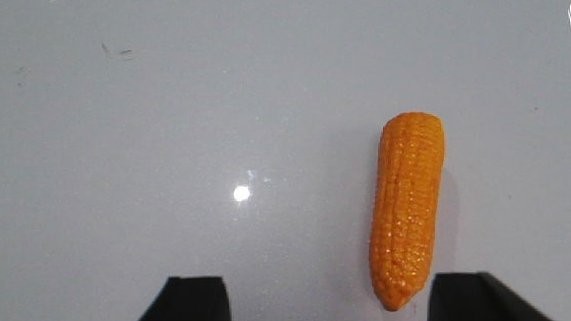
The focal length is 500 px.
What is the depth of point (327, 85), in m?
0.413
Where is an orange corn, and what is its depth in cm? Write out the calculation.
Location: (411, 145)
Endpoints: (396, 309), (415, 112)
Apparent size = √((415 - 396)² + (309 - 112)²) = 198 px
True size ≈ 13.1 cm
Distance from the camera = focal length · true size / apparent size = 500 · 13.1 / 198 = 33.1 cm
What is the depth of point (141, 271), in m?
0.334
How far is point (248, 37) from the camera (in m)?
0.449
